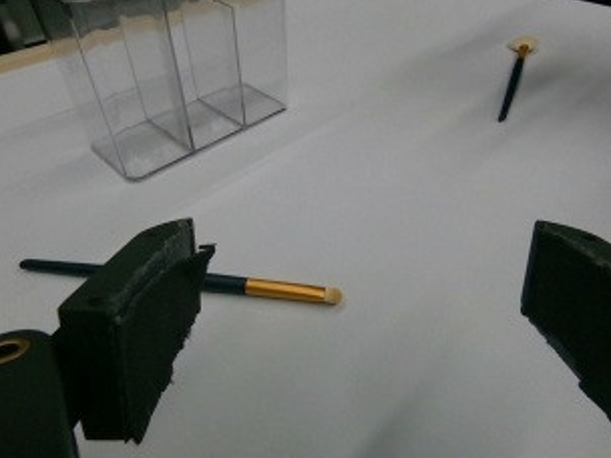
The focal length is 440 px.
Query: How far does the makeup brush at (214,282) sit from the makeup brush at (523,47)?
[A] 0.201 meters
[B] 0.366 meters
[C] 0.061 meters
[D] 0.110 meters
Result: B
